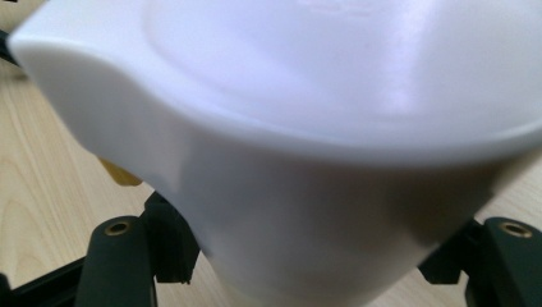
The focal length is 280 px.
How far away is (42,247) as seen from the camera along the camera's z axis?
0.165 meters

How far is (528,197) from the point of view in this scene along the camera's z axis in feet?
0.539

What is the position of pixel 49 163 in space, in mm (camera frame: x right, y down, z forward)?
(-160, 7, 199)

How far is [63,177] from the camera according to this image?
7.56 inches

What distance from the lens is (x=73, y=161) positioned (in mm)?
199

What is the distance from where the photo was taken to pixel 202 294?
0.444 feet

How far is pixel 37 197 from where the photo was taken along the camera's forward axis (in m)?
0.184

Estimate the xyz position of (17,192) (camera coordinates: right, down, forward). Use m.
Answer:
(-0.172, 0.027, 0.187)

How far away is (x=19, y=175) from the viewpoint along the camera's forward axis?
0.194 meters

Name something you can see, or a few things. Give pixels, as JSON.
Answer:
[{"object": "white lid", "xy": [332, 108]}]

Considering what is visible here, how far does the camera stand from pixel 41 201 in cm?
18.2

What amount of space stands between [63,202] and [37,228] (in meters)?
0.019
